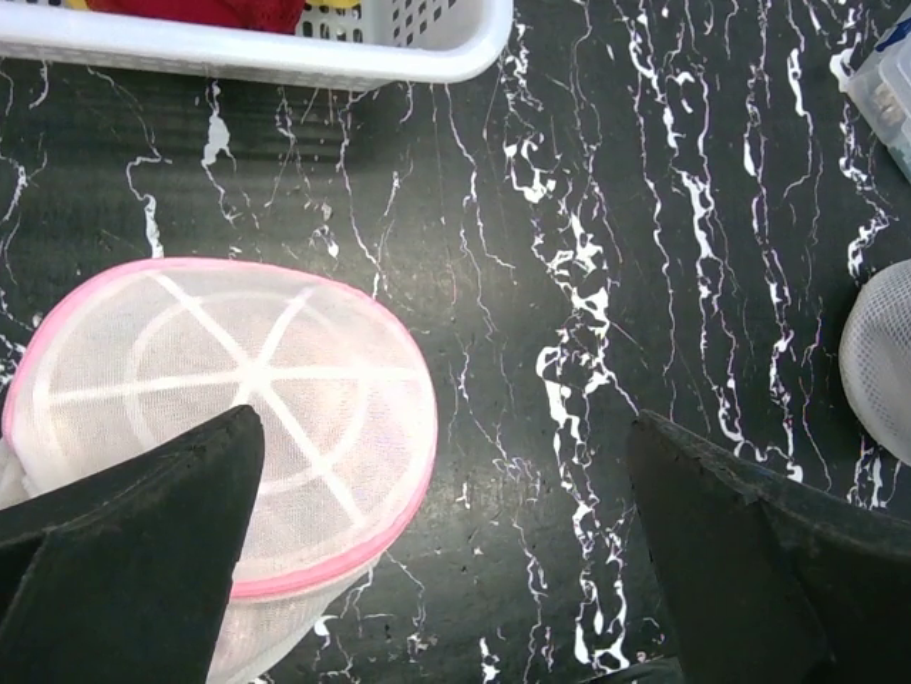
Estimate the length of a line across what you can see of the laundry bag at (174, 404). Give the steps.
Real span ≈ 15.8 cm
Edges: (49, 312), (379, 556)
Apparent span = √((379 - 49)² + (556 - 312)²) = 410 px
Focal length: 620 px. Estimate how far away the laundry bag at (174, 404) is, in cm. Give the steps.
Depth = focal length × real span / apparent span = 620 × 15.8 / 410 = 23.9 cm
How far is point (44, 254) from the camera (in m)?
0.30
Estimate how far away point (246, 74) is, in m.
0.32
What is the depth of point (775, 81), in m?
0.47
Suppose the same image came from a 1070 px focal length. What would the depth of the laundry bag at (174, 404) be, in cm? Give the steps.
Depth = focal length × real span / apparent span = 1070 × 15.8 / 410 = 41.2 cm
